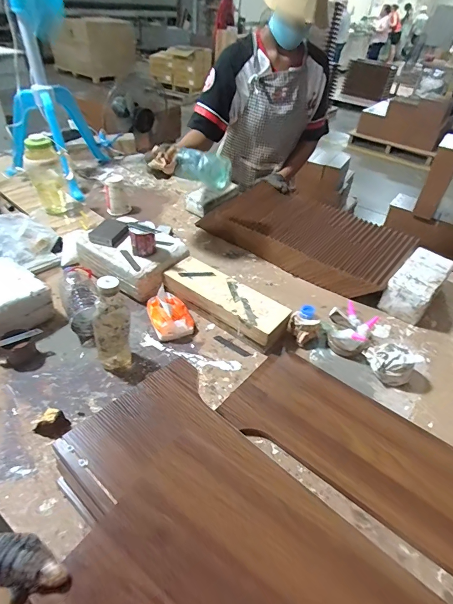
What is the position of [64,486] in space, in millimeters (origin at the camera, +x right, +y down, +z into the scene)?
(-258, 295, 577)

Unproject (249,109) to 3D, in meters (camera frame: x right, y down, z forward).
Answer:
(0.082, -0.676, 1.268)

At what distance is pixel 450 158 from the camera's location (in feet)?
6.575

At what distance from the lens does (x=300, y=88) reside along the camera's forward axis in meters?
1.259

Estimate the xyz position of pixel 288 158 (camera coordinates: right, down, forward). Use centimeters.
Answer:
(24.1, -56.0, 141.5)

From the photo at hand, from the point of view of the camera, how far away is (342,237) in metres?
1.108

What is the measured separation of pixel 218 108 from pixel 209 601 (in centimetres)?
128.7

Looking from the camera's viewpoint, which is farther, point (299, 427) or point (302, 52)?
point (302, 52)

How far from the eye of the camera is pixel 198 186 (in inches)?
54.78

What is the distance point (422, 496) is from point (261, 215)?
859mm

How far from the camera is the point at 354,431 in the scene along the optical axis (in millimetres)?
714

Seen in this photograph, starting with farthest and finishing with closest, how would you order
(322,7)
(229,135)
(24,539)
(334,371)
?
(229,135) > (322,7) > (334,371) > (24,539)

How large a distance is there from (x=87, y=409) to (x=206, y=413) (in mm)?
256

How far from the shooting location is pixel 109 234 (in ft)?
3.210

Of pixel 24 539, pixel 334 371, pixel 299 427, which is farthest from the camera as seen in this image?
pixel 334 371

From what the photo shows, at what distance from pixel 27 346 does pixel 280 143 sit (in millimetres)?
1094

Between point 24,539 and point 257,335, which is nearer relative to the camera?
point 24,539

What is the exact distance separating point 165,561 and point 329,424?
40.7cm

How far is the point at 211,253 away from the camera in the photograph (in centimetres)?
115.7

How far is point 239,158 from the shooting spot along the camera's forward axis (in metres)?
1.352

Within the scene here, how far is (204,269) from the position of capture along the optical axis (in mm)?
977

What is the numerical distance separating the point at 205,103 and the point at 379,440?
1104 millimetres

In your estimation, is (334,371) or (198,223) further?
(198,223)
